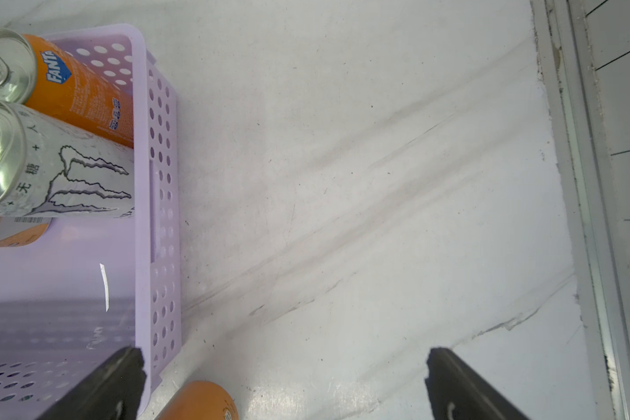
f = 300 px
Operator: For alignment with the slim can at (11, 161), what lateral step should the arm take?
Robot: left by 13.6 centimeters
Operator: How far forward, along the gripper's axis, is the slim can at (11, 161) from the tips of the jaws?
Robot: 7.3 centimeters
